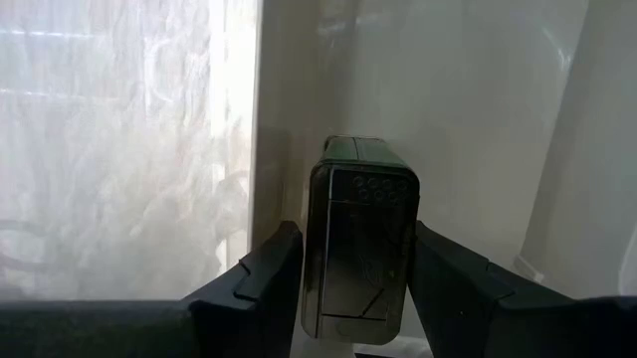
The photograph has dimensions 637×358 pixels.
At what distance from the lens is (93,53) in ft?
0.554

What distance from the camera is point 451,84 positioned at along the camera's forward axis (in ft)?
0.525

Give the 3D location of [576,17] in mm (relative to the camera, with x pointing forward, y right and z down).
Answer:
(150, 120, -77)

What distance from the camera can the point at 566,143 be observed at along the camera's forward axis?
161 millimetres

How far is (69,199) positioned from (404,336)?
215 millimetres

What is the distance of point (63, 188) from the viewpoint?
19.0 centimetres

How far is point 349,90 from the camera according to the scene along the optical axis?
0.539 feet

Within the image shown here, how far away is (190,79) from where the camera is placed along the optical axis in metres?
0.169

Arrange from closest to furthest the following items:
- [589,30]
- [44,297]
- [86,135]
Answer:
1. [589,30]
2. [86,135]
3. [44,297]

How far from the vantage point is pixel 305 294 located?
9.7 centimetres

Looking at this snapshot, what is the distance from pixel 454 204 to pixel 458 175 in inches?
0.63

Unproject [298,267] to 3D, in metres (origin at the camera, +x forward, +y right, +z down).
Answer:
(0.089, -0.006, 0.024)

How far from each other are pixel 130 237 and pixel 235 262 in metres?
0.066

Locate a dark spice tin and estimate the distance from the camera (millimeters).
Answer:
(358, 250), 89 millimeters

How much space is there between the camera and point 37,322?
3.6cm

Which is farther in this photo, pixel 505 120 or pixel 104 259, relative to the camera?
pixel 104 259

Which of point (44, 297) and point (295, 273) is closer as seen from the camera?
point (295, 273)

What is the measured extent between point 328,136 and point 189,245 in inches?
4.20
